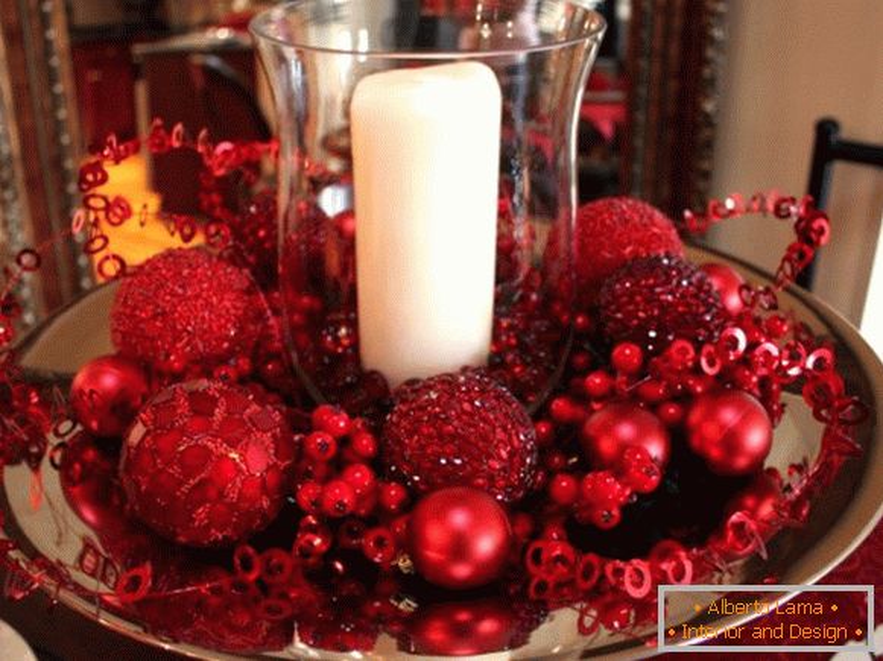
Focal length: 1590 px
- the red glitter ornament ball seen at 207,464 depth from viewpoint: 70.3 cm
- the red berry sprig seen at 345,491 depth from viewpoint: 71.1 cm
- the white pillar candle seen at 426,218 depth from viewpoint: 76.6 cm
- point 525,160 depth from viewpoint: 78.0 cm
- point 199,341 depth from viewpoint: 81.6 cm
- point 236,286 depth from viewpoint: 83.3 cm
